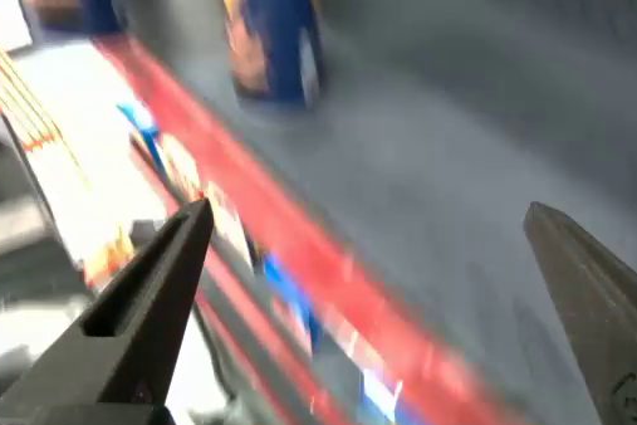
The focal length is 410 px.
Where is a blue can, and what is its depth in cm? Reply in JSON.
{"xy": [273, 27], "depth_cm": 24.0}
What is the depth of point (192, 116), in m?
0.298
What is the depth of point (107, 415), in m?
0.061
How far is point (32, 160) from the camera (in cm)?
45.1
